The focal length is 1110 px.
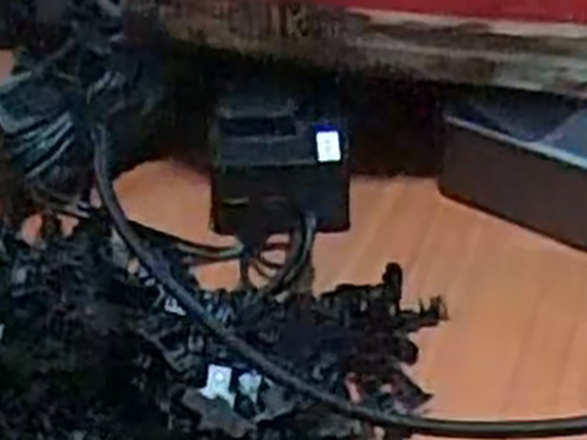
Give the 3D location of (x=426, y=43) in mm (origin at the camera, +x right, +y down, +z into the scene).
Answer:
(68, -90, 568)

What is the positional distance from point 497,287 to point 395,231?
0.213 ft

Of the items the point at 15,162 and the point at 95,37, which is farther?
the point at 95,37

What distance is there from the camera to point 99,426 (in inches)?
15.70

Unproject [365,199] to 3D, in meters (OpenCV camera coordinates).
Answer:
(0.039, -0.011, 0.614)

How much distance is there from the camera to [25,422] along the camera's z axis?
38.4 centimetres

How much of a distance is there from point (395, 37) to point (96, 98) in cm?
16.8

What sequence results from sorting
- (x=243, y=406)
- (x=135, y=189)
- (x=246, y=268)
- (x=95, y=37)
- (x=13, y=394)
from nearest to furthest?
1. (x=13, y=394)
2. (x=243, y=406)
3. (x=246, y=268)
4. (x=135, y=189)
5. (x=95, y=37)

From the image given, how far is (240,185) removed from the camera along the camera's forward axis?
0.57 meters

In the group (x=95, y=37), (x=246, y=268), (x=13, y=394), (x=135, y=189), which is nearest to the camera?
(x=13, y=394)

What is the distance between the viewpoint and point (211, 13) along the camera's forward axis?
1.973ft

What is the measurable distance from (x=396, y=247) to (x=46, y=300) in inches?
9.04

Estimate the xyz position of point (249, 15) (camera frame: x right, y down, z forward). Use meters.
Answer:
(-0.024, -0.110, 0.594)

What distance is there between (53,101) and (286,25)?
0.14m

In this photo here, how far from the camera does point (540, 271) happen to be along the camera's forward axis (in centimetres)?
55.6

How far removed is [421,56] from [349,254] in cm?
11.0

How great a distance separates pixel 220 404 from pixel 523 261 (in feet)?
0.67

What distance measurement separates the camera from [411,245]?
1.928 feet

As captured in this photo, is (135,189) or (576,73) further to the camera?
(135,189)

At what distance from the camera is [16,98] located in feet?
2.00

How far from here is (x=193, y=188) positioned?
0.63 metres

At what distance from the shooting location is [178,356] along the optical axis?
1.411ft

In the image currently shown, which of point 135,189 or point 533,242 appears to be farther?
point 135,189
